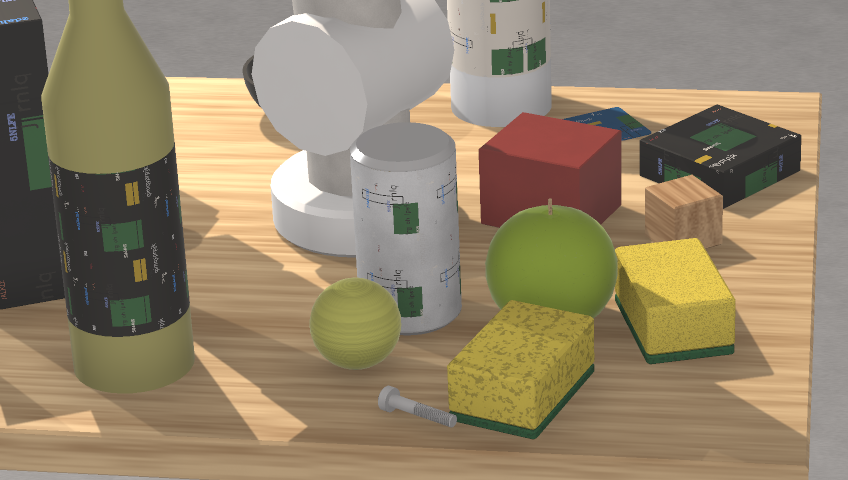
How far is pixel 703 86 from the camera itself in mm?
3474

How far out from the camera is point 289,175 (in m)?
1.748

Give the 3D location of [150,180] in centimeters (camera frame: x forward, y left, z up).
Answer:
(150.7, 16.2, 3.5)

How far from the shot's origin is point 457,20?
1.866 metres

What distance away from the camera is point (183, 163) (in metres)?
1.854

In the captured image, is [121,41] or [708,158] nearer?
[121,41]

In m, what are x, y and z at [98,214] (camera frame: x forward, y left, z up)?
(1.507, 0.193, 0.015)

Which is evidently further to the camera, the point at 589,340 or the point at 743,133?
the point at 743,133

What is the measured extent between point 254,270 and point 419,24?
198 millimetres

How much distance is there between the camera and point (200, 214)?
5.836ft

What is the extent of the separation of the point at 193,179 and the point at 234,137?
0.074 meters

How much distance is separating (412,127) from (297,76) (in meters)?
0.111

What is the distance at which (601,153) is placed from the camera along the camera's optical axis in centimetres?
171.5

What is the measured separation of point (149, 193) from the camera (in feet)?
4.954

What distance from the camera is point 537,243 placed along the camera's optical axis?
5.143 ft

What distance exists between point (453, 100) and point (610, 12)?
6.065ft

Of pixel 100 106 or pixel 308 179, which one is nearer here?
pixel 100 106
